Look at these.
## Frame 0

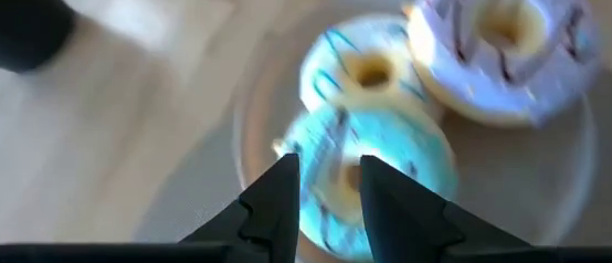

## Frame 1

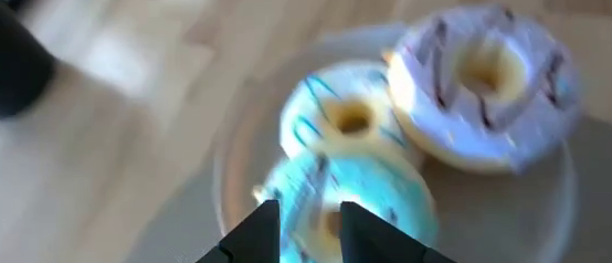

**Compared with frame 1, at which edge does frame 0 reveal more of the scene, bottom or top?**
bottom

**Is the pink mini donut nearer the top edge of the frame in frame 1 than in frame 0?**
no

